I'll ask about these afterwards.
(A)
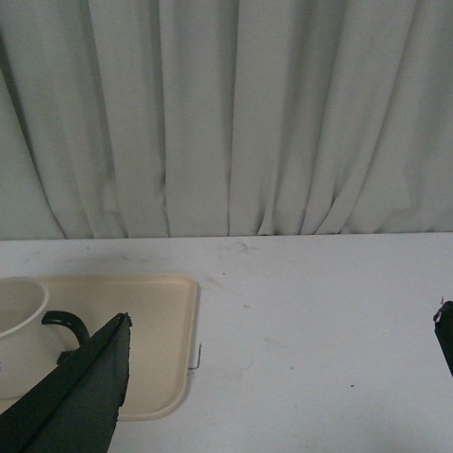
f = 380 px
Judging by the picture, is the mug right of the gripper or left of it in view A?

Left

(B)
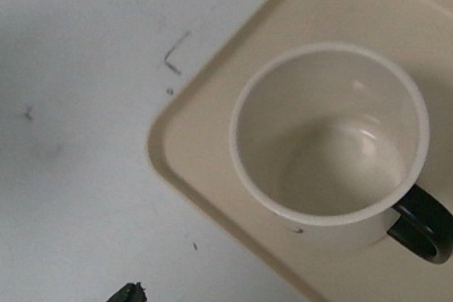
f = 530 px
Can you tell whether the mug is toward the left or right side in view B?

Right

